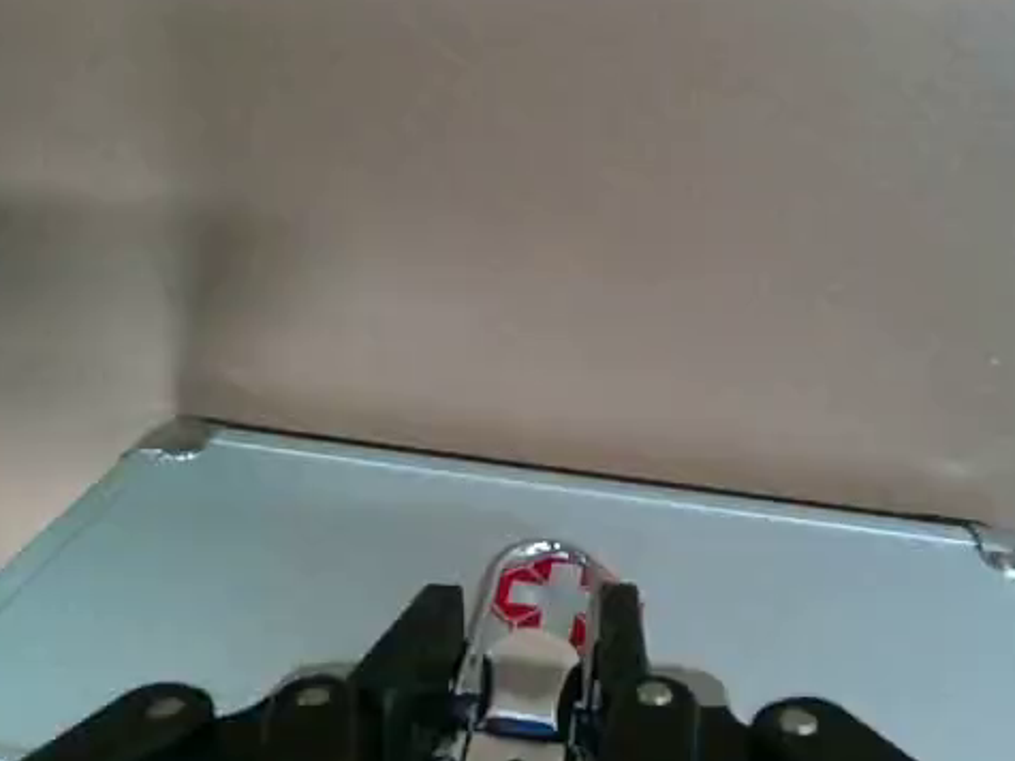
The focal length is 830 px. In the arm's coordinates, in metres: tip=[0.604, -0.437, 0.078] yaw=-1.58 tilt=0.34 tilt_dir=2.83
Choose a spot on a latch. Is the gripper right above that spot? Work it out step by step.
Latch: pixel (539, 606)
Spot straight below the gripper: (528, 626)
Offset right in the picture ≈ 0.000 m
Offset up in the picture ≈ -0.008 m (measured in the arm's xy plane; from this camera angle, the point appears above the landing spot)
Picture right, in the arm's axes = (cos(yaw), sin(yaw)) = (cos(-1.58), sin(-1.58)) = (-0.009, -1.000)
Picture up, in the arm's axes = (-sin(yaw), cos(yaw)) = (1.000, -0.009)
Move = offset right × picture right + offset up × picture up = 0.000 × (-0.009, -1.000) + (-0.008) × (1.000, -0.009) = (-0.008, 0.000) m
New position = tip + move = (0.604, -0.437) + (-0.008, 0.000) = (0.596, -0.437) m
Distance to move = √((-0.008)² + 0.000²) = 0.008 m
Lined up (within 0.02 m)? 0.008 < 0.02, so yes
